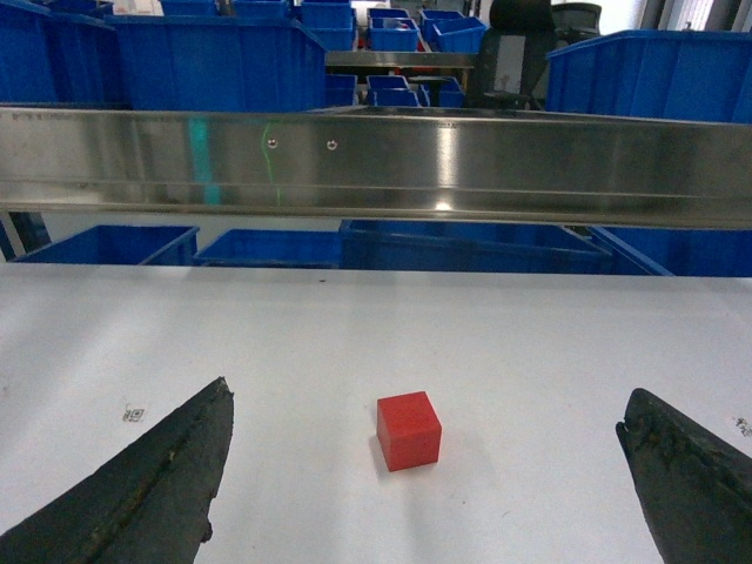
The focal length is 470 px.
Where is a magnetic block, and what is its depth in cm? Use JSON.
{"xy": [410, 431], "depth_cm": 30.1}
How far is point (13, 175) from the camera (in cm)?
46.3
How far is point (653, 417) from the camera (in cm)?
8.9
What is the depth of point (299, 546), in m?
0.269
